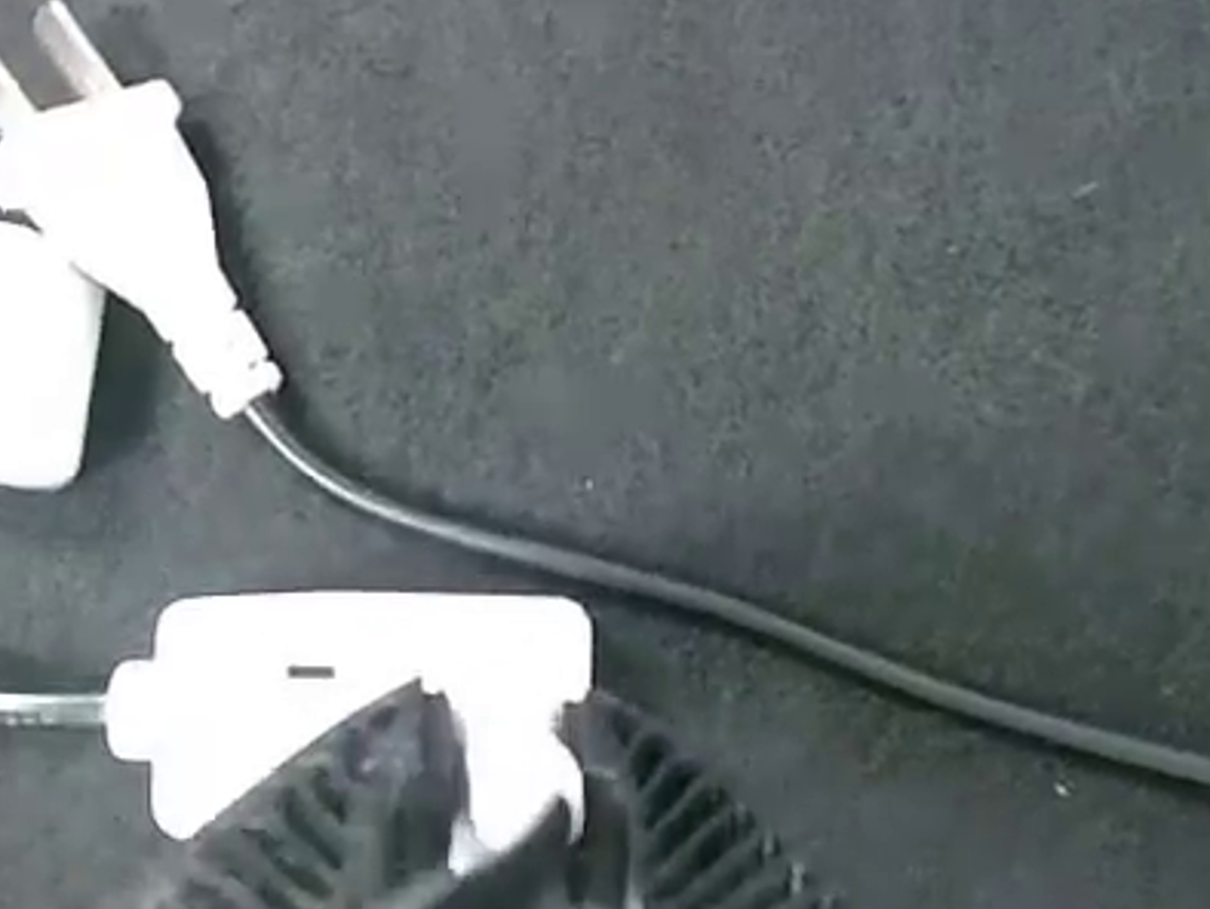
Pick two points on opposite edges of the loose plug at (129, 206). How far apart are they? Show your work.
Real span ≈ 2.0 cm
Opposite edges: (44, 238), (205, 178)
Span in the image = √((205 - 44)² + (238 - 178)²) = 172 px
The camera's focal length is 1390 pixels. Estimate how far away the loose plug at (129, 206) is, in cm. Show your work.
Distance = focal length × real span / span in the image = 1390 × 2.0 / 172 = 16.2 cm
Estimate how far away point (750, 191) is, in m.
0.172
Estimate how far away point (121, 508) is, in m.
0.180
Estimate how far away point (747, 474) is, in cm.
17.2
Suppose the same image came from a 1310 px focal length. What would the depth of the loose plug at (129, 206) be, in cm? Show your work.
Distance = focal length × real span / span in the image = 1310 × 2.0 / 172 = 15.2 cm
